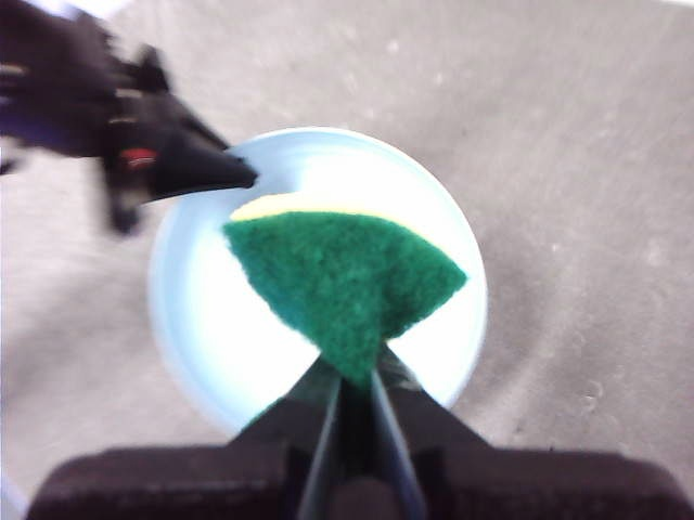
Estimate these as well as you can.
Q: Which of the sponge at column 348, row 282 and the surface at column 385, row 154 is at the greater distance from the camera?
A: The surface at column 385, row 154.
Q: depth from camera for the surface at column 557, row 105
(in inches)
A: Approx. 19.9 inches.
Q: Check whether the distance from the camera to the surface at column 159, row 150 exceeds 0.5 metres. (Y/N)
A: N.
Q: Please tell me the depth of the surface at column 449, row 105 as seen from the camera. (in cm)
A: Approx. 53.2 centimetres.
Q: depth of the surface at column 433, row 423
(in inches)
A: Approx. 3.4 inches.
